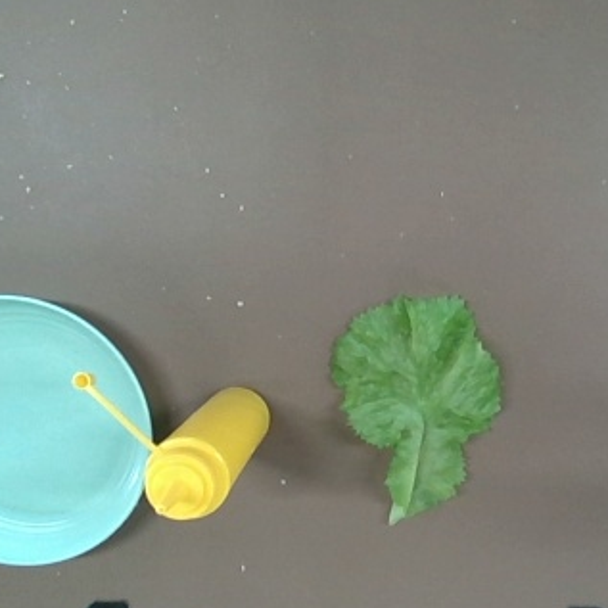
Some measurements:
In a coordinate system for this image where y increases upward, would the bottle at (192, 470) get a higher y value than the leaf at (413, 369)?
No
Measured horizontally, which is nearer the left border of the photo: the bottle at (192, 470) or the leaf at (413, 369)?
The bottle
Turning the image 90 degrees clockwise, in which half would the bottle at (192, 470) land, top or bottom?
Top
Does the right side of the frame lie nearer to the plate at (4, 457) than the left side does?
No
